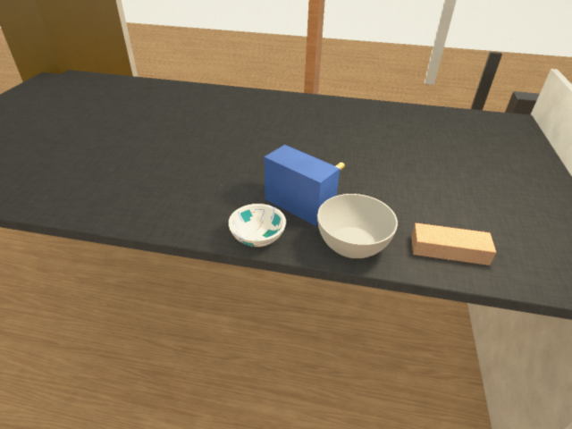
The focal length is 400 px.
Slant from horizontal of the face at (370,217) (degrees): 61
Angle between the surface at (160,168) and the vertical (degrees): 90
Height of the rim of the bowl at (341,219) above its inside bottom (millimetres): 71
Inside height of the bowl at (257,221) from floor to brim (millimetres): 43
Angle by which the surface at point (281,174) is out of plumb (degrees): 0
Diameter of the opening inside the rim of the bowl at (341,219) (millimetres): 162
